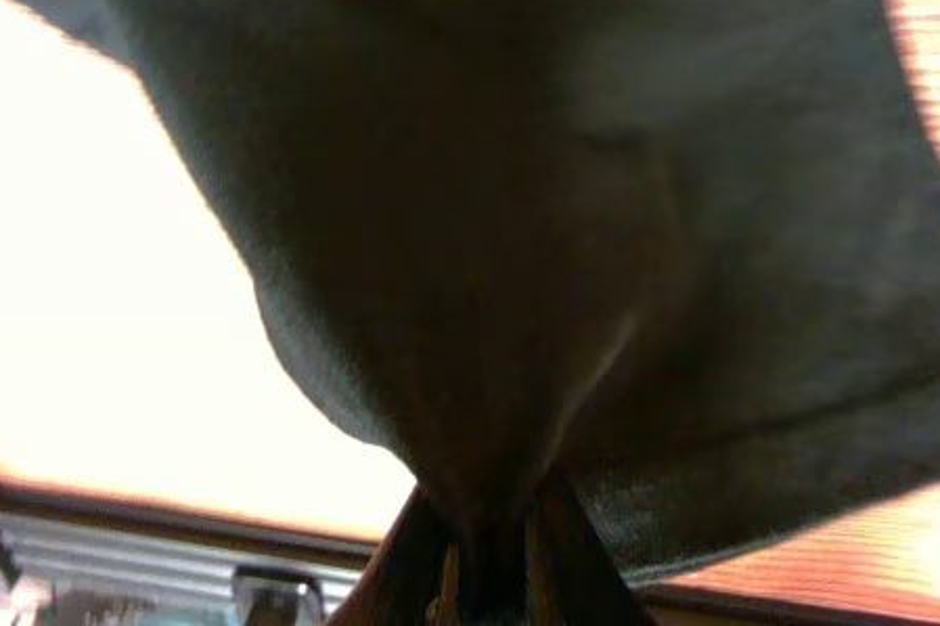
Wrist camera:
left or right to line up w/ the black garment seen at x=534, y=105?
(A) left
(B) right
(B)
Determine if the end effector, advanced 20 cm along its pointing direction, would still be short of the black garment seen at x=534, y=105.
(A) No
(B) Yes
(A)
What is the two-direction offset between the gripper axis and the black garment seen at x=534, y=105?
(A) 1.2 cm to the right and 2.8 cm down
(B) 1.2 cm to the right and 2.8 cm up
(B)
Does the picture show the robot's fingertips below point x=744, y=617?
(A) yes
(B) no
(B)
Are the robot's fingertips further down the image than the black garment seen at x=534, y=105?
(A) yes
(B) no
(A)
